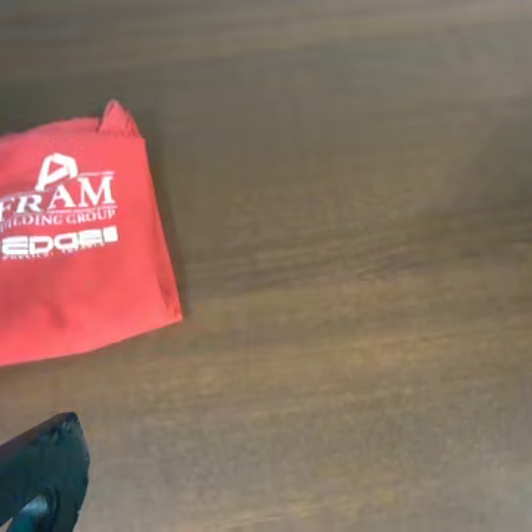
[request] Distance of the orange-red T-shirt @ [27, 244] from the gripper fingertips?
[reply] About 355 millimetres from the orange-red T-shirt @ [27, 244].
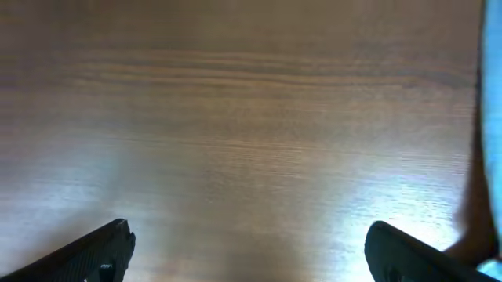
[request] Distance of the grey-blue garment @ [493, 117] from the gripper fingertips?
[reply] About 281 millimetres from the grey-blue garment @ [493, 117].
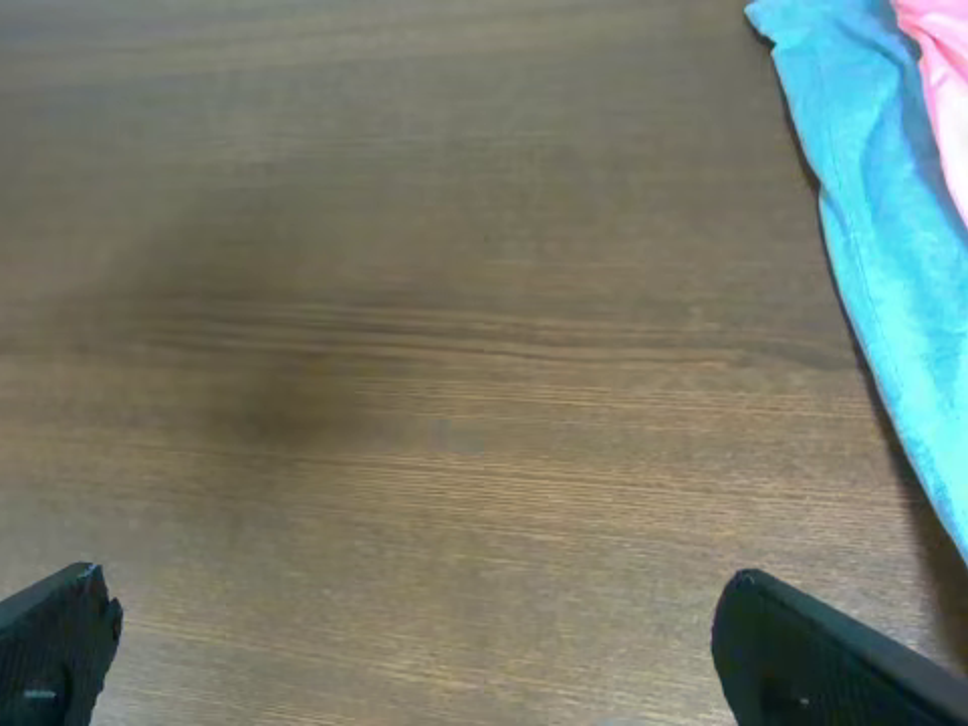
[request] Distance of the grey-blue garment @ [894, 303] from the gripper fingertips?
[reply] About 374 millimetres from the grey-blue garment @ [894, 303].
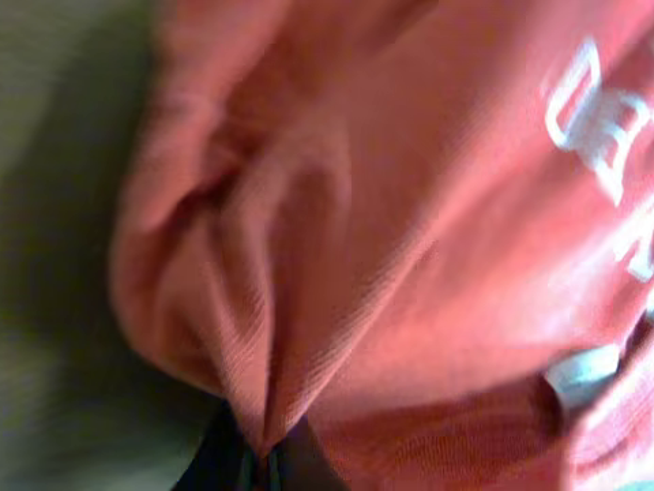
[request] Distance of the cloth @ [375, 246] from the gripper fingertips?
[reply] About 45 millimetres from the cloth @ [375, 246].
